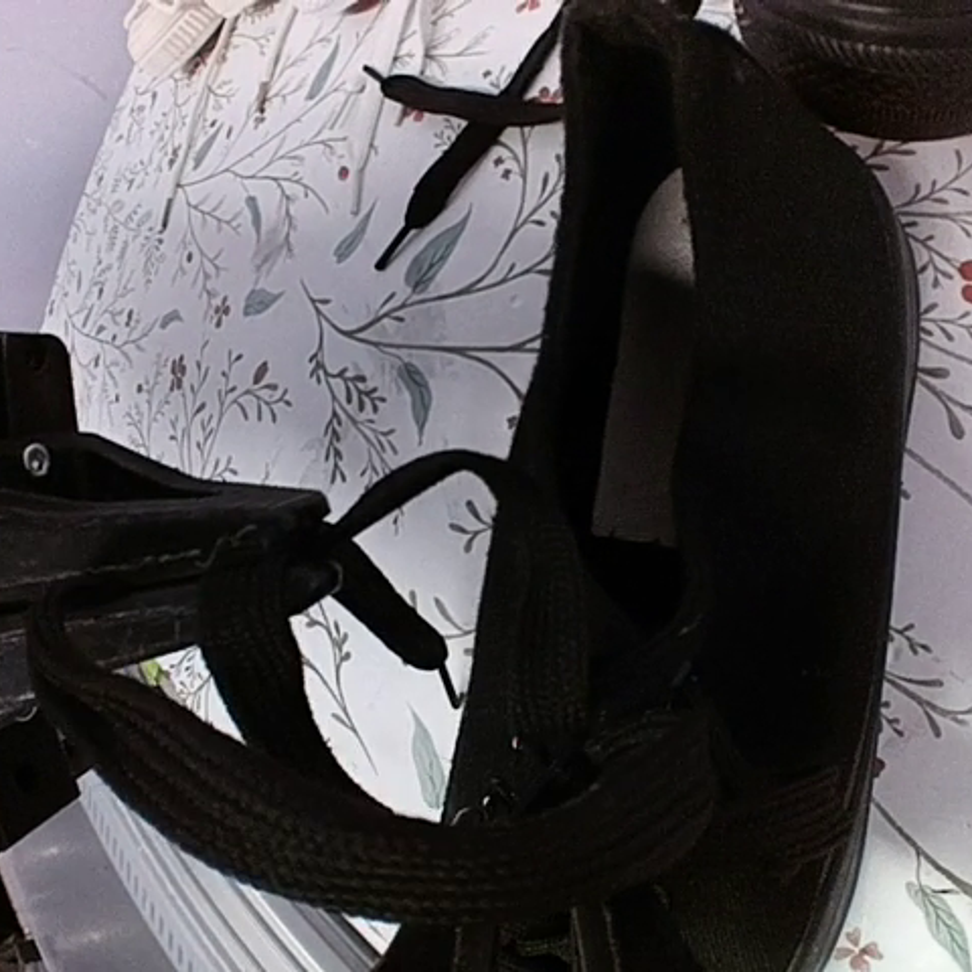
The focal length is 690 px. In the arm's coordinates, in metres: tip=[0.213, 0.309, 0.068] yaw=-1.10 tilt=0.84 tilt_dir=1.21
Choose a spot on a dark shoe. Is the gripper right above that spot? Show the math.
Dark shoe: pixel (887, 69)
Going straight down, the gripper lands at: (697, 747)
Error right in the image ~ 0.062 m
Error up in the image ~ 0.119 m
Image right, in the arm's axes = (cos(yaw), sin(yaw)) = (cos(-1.10), sin(-1.10)) = (0.454, -0.891)
Image up, in the arm's axes = (-sin(yaw), cos(yaw)) = (0.891, 0.454)
Move = error right * image right + error up * image up = 0.062 * (0.454, -0.891) + 0.119 * (0.891, 0.454) = (0.134, -0.001) m
Target = tip + move = (0.213, 0.309) + (0.134, -0.001) = (0.347, 0.308) m
Length of the move = sqrt(0.134**2 + (-0.001)**2) = 0.134 m
Lined up (within 0.02 m)? 0.134 >= 0.02, so no
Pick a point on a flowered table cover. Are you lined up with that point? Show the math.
Flowered table cover: pixel (244, 345)
Going straight down, the gripper lands at: (697, 747)
Error right in the image ~ -0.188 m
Error up in the image ~ 0.136 m
Image right, in the arm's axes = (cos(yaw), sin(yaw)) = (cos(-1.10), sin(-1.10)) = (0.454, -0.891)
Image up, in the arm's axes = (-sin(yaw), cos(yaw)) = (0.891, 0.454)
Move = error right * image right + error up * image up = -0.188 * (0.454, -0.891) + 0.136 * (0.891, 0.454) = (0.036, 0.229) m
Target = tip + move = (0.213, 0.309) + (0.036, 0.229) = (0.249, 0.538) m
Length of the move = sqrt(0.036**2 + 0.229**2) = 0.232 m
Lined up (within 0.02 m)? 0.232 >= 0.02, so no
